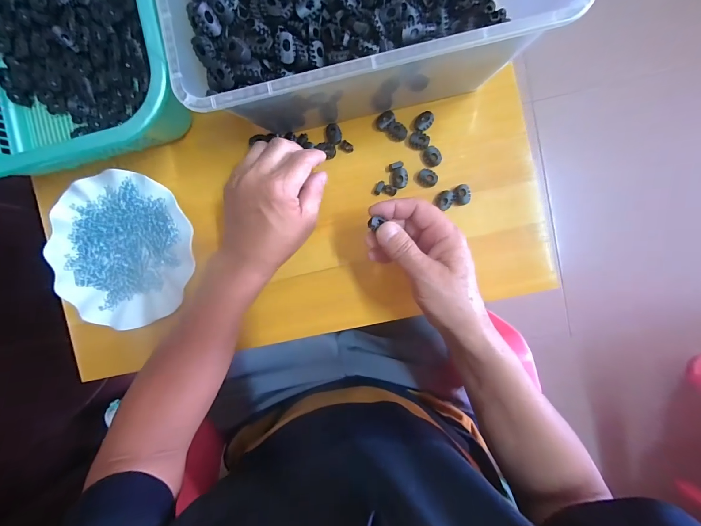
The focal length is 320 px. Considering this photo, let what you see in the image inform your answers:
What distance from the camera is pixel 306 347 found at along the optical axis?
18.12 inches

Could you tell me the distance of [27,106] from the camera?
1.323 ft

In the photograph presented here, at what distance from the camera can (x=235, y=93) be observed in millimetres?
234

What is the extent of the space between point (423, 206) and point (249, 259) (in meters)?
0.164

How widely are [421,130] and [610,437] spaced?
3.223 ft

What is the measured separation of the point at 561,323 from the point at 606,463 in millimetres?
374

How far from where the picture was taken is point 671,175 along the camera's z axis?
43.14 inches

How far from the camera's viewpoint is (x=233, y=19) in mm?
259

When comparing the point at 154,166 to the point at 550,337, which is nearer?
the point at 154,166

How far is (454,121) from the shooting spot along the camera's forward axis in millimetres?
356

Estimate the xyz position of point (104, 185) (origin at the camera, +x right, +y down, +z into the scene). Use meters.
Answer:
(-0.291, -0.092, 0.381)

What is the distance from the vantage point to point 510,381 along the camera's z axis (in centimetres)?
29.3

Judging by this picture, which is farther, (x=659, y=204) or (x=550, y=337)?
(x=659, y=204)

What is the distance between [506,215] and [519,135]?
3.35 inches

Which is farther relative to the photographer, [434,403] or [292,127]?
[434,403]

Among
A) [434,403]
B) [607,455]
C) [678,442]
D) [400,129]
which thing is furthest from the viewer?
[678,442]

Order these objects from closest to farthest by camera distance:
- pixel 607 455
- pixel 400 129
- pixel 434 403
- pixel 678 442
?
pixel 400 129 < pixel 434 403 < pixel 607 455 < pixel 678 442

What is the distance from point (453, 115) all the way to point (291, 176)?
0.200 meters

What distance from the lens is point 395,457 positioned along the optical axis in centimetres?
29.0

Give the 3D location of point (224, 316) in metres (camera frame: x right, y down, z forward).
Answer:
(-0.120, 0.051, 0.305)

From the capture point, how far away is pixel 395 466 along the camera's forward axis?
279 millimetres

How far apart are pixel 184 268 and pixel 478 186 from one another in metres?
0.352

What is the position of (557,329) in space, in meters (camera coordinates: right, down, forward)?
(0.544, 0.174, 0.844)
